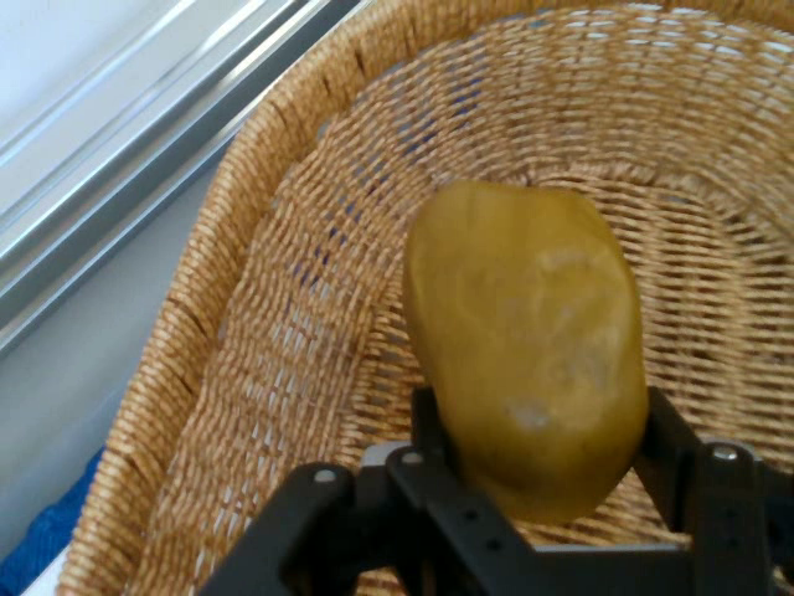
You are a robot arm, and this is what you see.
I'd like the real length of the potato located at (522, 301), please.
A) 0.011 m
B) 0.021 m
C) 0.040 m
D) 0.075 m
D)

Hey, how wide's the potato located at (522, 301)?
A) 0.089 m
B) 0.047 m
B)

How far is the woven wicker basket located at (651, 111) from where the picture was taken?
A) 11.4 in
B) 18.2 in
A)

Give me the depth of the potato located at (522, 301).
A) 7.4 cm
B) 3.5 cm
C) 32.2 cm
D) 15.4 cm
D)

